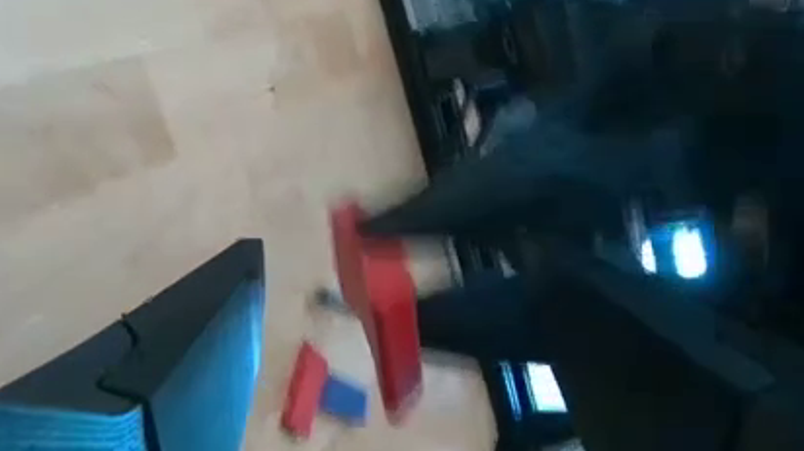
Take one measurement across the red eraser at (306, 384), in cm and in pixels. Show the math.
Physical span ≈ 4.4 cm
Opposite edges: (293, 433), (315, 352)
Span in pixels = √((315 − 293)² + (433 − 352)²) = 84 px
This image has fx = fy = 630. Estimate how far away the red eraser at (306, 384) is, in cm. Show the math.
Distance = focal length × physical span / span in pixels = 630 × 4.4 / 84 = 33.0 cm
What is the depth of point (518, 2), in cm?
50.1
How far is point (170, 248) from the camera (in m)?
0.281
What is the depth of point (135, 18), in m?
0.286
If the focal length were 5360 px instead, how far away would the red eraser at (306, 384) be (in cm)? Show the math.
Distance = focal length × physical span / span in pixels = 5360 × 4.4 / 84 = 280.8 cm
